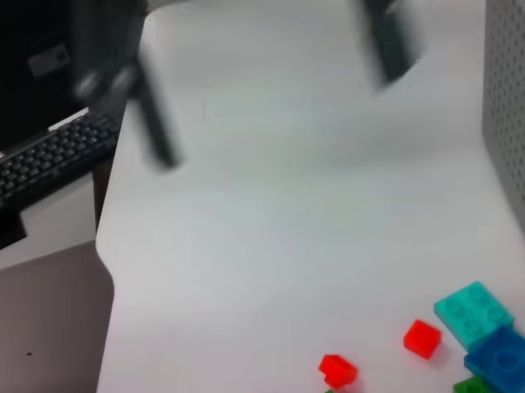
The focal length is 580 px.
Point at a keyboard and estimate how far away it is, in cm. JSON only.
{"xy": [35, 170], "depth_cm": 86.6}
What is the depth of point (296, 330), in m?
0.356
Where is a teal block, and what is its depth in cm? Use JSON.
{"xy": [474, 308], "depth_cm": 32.7}
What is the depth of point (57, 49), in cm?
74.9
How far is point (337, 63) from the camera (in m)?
0.560
